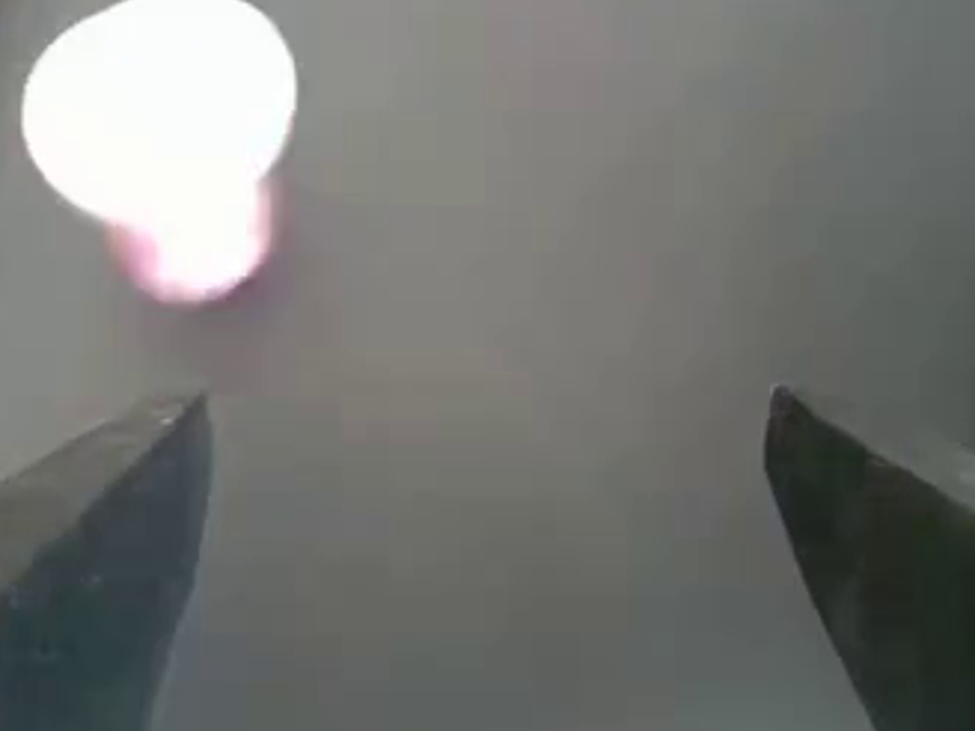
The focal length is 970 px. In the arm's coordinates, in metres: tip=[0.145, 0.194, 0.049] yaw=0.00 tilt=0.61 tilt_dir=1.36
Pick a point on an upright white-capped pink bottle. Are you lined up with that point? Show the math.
Upright white-capped pink bottle: at (167, 132)
Spot straight below the gripper: (407, 467)
Error right in the picture ≈ -0.038 m
Error up in the picture ≈ 0.035 m
Picture right, in the arm's axes = (cos(yaw), sin(yaw)) = (cos(0.00), sin(0.00)) = (1.000, 0.000)
Picture up, in the arm's axes = (-sin(yaw), cos(yaw)) = (0.000, 1.000)
Move = error right × picture right + error up × picture up = -0.038 × (1.000, 0.000) + 0.035 × (0.000, 1.000) = (-0.038, 0.035) m
Target = tip + move = (0.145, 0.194) + (-0.038, 0.035) = (0.107, 0.229) m
Length of the move = √((-0.038)² + 0.035²) = 0.052 m
Lined up (within 0.02 m)? 0.052 ≥ 0.02, so no
